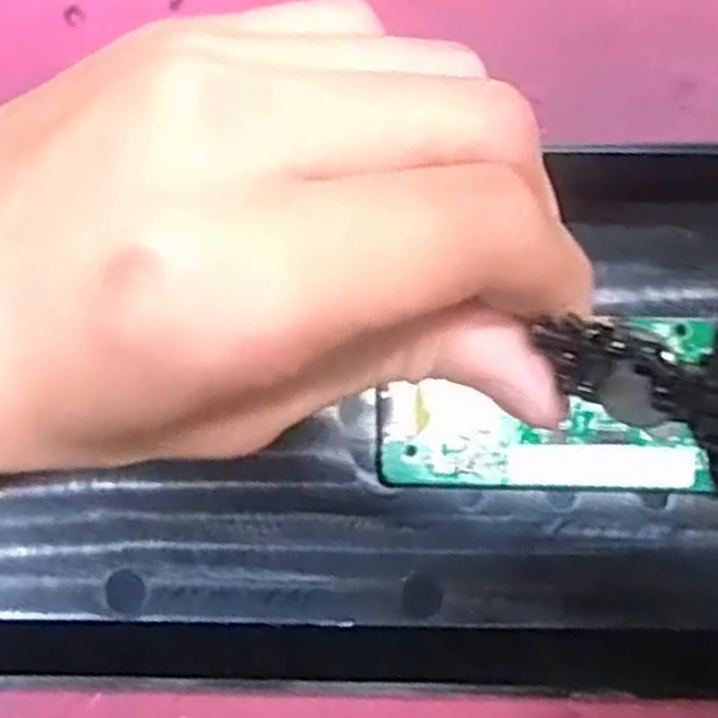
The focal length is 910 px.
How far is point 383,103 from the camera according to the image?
12.2 cm

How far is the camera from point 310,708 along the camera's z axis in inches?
10.35

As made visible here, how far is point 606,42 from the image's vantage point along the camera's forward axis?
0.301 metres

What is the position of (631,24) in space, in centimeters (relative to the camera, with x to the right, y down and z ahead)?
(8.8, -11.1, 30.3)

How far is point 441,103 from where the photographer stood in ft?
0.413

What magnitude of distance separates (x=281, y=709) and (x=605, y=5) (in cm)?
23.9

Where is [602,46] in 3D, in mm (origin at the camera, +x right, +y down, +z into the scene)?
(78, -103, 300)

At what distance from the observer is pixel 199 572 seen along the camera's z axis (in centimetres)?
26.5

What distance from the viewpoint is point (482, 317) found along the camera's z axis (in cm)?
14.4

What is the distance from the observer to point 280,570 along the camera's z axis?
0.271m

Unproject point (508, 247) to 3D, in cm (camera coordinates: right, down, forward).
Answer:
(1.9, -1.5, 12.2)

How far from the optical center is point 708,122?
0.988 feet

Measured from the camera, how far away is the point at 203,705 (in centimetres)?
25.6
